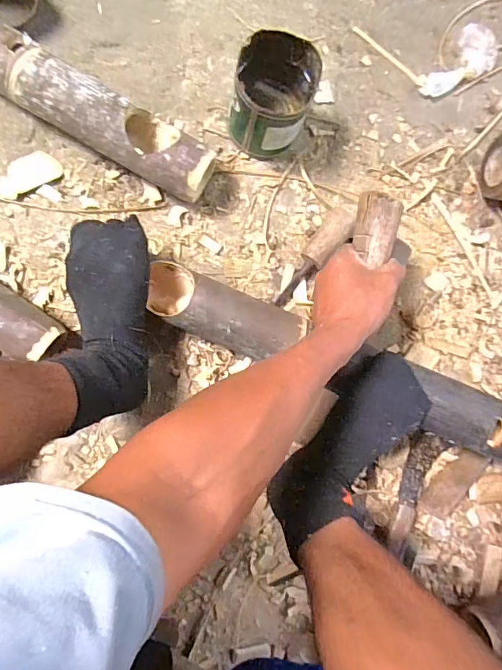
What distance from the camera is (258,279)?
60.1 cm

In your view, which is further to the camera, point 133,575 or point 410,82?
point 410,82

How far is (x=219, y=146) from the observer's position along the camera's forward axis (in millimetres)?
603

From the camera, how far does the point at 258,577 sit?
583 millimetres

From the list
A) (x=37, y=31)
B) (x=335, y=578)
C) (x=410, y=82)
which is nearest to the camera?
(x=335, y=578)

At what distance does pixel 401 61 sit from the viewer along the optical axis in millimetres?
638

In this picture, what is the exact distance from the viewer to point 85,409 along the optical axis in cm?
44.1

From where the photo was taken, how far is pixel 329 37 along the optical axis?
629mm

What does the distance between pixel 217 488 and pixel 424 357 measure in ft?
1.459

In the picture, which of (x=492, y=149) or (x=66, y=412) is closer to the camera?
(x=66, y=412)

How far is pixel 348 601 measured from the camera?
1.056 feet

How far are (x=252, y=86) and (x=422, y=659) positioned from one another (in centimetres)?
56.0

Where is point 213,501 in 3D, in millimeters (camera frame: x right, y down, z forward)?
(-23, 99, 265)

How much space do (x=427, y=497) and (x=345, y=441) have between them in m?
0.198

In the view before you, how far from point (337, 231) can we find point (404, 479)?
0.344 m

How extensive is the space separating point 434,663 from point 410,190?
56.3cm

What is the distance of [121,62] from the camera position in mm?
591

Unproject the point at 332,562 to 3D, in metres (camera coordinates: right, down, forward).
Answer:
(0.067, 0.189, 0.369)

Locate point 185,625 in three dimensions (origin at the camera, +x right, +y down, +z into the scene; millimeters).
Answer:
(-84, 369, 564)

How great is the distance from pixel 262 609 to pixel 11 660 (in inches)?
20.60

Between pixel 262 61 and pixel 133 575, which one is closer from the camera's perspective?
pixel 133 575

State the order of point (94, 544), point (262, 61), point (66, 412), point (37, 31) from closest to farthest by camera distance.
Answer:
point (94, 544), point (66, 412), point (262, 61), point (37, 31)

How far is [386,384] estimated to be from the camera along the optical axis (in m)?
0.503
